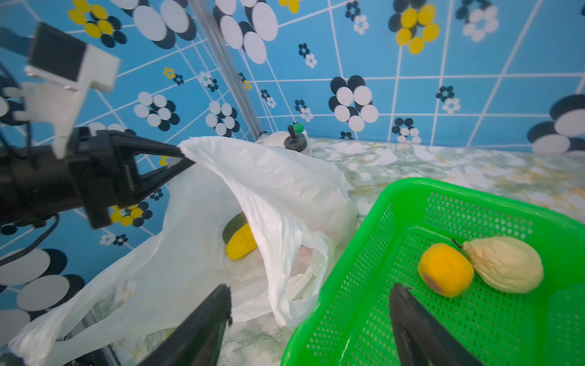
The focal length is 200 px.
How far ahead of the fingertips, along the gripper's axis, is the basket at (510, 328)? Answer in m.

Roughly 0.093 m.

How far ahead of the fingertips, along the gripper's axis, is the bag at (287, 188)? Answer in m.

Roughly 0.219 m.

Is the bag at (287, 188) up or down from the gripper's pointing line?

To aim directly at the bag at (287, 188), the end effector must shift, in its own frame, down.

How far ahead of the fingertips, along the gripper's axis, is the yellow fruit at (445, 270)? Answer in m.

Roughly 0.137 m.

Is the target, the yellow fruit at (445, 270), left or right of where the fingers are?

Should be right.

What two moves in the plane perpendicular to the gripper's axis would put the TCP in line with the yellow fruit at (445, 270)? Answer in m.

Go 0.193 m to the right and 0.150 m down.

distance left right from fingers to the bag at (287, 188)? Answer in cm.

Estimate: 3.0 cm to the left.

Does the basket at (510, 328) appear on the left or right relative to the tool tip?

Looks like right.

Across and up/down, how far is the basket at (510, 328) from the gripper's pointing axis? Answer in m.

To line the gripper up with the basket at (510, 328) in its own frame, it should move 0.271 m to the right and 0.205 m down.

